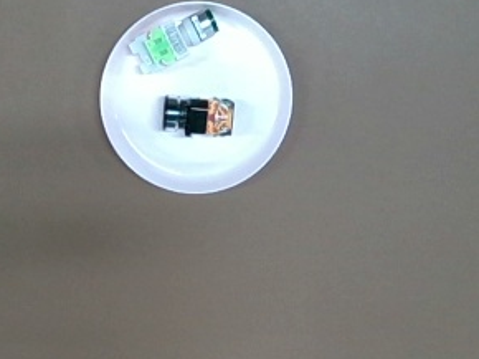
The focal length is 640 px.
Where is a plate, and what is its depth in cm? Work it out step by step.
Location: (240, 67)
Edge pixels: (101, 97), (291, 97)
Apparent size = 291 − 101 = 190 px
Real size ≈ 18.4 cm
Distance = focal length × real size / apparent size = 640 × 18.4 / 190 = 62.0 cm
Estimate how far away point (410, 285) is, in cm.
65.4
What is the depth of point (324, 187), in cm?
64.1
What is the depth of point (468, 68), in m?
0.617
